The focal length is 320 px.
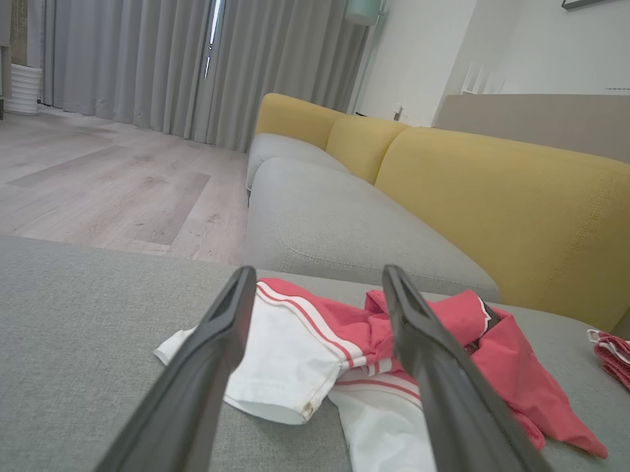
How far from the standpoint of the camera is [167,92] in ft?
10.40

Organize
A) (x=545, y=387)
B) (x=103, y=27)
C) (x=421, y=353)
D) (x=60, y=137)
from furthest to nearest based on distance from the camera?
(x=103, y=27) → (x=60, y=137) → (x=545, y=387) → (x=421, y=353)

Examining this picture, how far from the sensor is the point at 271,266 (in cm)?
62.1

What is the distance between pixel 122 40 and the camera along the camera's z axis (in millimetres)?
2956

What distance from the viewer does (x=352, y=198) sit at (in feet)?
3.30

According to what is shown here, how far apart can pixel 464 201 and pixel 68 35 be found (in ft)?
12.02

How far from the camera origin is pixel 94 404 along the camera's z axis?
177 mm

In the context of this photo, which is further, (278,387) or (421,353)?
(278,387)

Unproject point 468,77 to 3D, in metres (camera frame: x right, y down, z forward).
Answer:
(0.831, -0.858, 1.745)

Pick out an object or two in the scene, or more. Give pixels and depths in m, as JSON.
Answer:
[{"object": "garment", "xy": [304, 341], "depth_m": 0.256}, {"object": "yellow backrest", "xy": [520, 216], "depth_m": 0.790}]

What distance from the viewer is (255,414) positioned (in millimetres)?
201

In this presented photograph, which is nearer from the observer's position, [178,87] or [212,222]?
[212,222]

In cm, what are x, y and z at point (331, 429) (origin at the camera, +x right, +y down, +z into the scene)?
(1.1, 12.9, 20.6)

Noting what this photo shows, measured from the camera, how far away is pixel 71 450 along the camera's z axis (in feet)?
0.50

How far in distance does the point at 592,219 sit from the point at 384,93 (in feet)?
7.41

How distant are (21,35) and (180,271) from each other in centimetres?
315.4

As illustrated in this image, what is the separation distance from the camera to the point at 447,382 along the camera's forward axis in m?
0.08

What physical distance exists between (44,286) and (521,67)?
209.3 cm
